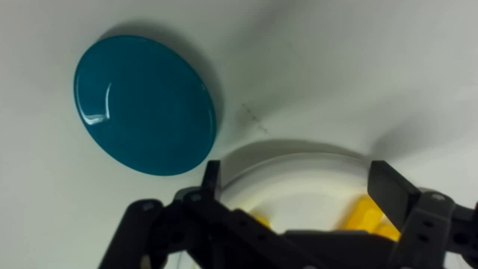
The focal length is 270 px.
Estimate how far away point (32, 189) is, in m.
0.249
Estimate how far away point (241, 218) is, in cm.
9.5
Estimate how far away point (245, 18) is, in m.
0.147
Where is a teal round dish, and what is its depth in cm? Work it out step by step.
Position in the image: (145, 107)
Edge pixels: (88, 49), (201, 162)
Apparent size = sqrt((201 - 88)^2 + (162 - 49)^2) = 160 px
Real size ≈ 9.8 cm
Distance = focal length * real size / apparent size = 270 * 9.8 / 160 = 16.5 cm
